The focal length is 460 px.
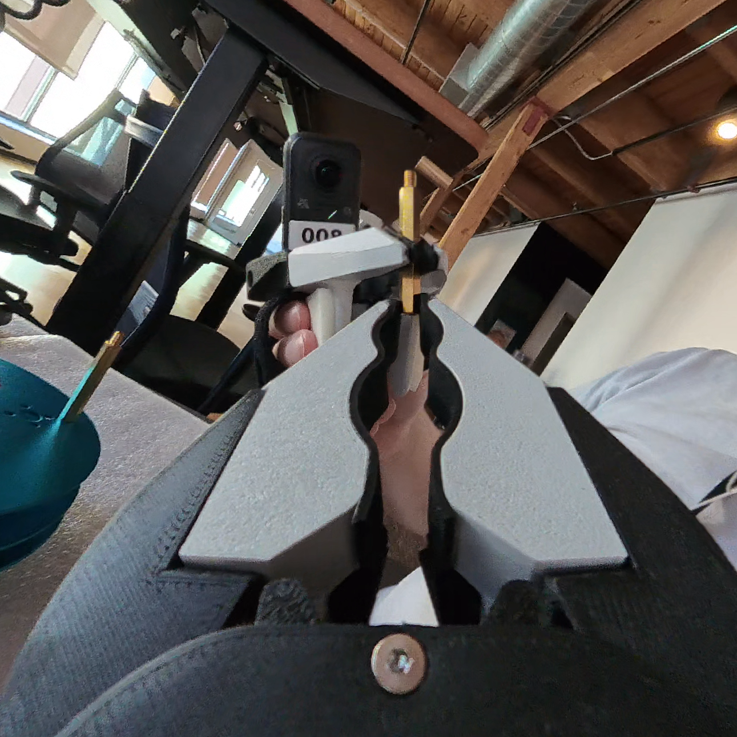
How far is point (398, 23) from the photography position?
428.6 centimetres

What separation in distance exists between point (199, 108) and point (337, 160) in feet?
1.85

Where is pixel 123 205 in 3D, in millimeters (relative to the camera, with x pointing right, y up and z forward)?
(-363, 250, 722)

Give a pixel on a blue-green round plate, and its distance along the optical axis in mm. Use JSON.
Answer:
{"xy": [1, 465], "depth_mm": 180}

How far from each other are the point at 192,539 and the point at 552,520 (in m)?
0.05

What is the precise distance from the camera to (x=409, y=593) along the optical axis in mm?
305

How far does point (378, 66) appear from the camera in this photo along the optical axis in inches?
24.79

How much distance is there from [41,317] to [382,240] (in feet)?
8.05

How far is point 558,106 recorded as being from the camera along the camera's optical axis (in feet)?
10.89

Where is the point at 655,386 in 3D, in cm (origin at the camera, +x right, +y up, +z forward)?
(22.0, -1.3, 33.0)

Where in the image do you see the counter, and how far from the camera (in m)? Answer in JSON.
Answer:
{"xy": [146, 398], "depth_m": 0.371}

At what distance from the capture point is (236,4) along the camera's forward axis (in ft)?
2.10

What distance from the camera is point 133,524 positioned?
75mm

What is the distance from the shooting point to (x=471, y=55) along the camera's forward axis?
3.64 metres

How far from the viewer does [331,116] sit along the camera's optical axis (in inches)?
35.86
